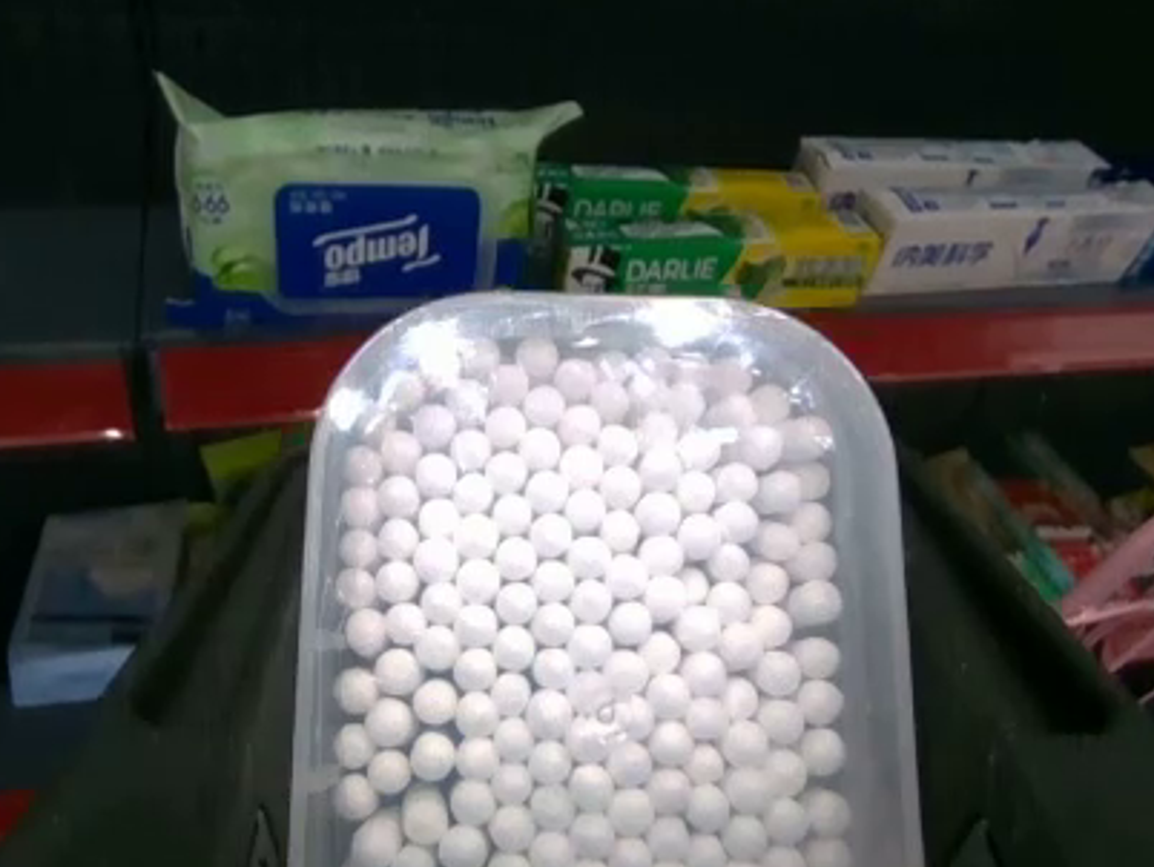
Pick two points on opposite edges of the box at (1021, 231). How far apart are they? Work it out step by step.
Actual span ~ 5.5 cm
Endpoints: (1021, 193), (1023, 282)
Span in the image = sqrt((1023 - 1021)**2 + (282 - 193)**2) = 89 px
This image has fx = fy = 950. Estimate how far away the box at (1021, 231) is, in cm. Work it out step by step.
Depth = focal length * actual span / span in the image = 950 * 5.5 / 89 = 58.7 cm
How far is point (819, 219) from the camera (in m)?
0.533
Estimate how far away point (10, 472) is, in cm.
87.4
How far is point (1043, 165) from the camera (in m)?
0.612
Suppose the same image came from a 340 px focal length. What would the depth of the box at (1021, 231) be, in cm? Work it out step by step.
Depth = focal length * actual span / span in the image = 340 * 5.5 / 89 = 21.0 cm
